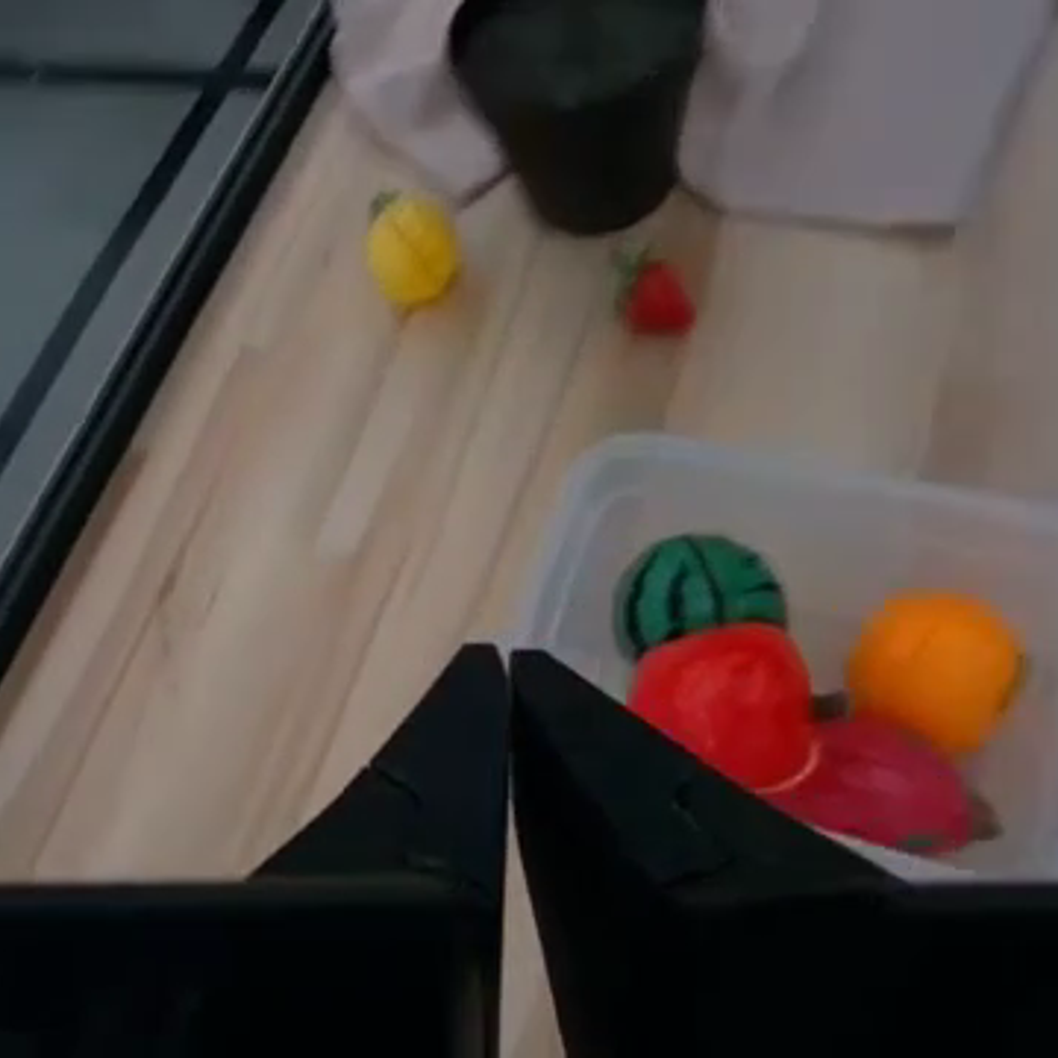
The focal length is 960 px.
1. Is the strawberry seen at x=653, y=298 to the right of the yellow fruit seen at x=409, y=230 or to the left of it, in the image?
Right
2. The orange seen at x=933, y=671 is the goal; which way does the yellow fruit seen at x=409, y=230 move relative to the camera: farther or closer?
Closer
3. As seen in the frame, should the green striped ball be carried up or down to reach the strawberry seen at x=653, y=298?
Up
